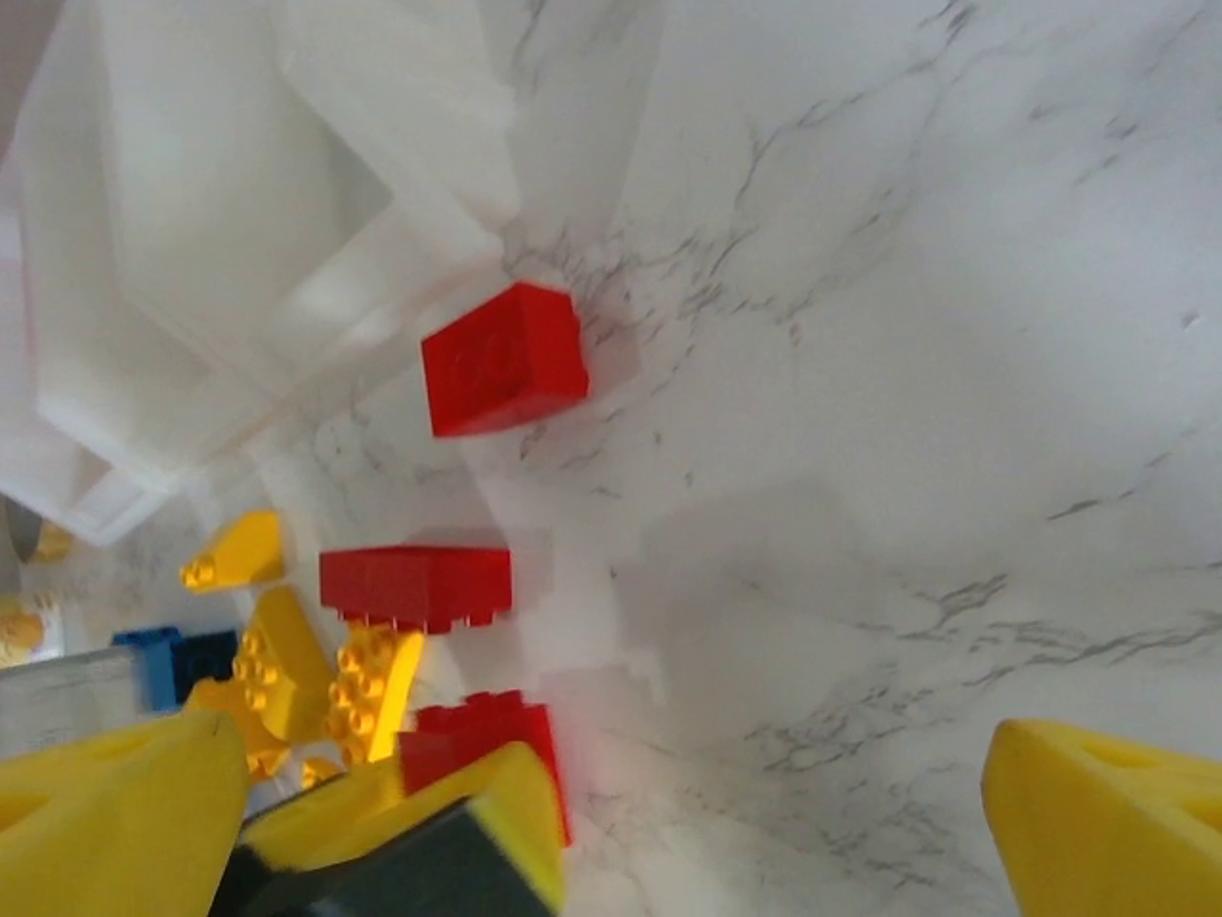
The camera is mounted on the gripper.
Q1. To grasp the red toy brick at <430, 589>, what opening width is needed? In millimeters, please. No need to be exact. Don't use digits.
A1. Twenty-four millimetres.

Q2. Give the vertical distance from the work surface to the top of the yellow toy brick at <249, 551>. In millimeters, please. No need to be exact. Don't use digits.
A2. Thirty-four millimetres.

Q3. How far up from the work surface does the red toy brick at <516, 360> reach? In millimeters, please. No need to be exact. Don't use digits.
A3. Twenty-four millimetres.

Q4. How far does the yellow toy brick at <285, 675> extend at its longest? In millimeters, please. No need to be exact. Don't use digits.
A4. Fifty-eight millimetres.

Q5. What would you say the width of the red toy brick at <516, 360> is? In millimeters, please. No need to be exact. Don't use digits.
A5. Thirty-seven millimetres.

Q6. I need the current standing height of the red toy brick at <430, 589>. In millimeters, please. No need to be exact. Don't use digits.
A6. Thirty-two millimetres.

